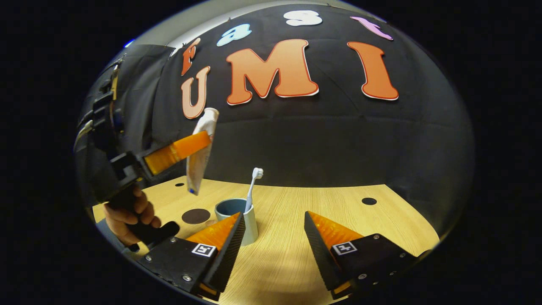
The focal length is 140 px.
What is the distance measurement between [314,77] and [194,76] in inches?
24.51

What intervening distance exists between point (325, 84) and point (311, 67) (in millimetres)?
88

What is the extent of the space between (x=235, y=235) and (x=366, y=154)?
47.7 cm

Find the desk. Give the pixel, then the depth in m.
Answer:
(296,237), 0.233 m

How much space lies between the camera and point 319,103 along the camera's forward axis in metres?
0.399

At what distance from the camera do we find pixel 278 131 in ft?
1.561

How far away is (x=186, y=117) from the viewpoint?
619mm

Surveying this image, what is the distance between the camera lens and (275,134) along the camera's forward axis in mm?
484

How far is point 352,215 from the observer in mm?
274

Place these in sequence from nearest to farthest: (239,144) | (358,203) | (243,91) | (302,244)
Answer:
1. (302,244)
2. (358,203)
3. (243,91)
4. (239,144)

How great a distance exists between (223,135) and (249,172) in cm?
21.5

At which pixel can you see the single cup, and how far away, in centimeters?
(250, 228), 22.0 centimeters

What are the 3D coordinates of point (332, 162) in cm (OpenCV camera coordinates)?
(21.3, 2.3, 44.6)

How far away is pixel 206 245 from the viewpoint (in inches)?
2.60

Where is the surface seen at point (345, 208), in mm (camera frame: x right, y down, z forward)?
(209, 168, 319)

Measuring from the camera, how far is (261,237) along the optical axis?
241 mm

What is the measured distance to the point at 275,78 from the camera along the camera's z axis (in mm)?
409

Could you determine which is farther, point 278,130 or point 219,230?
point 278,130
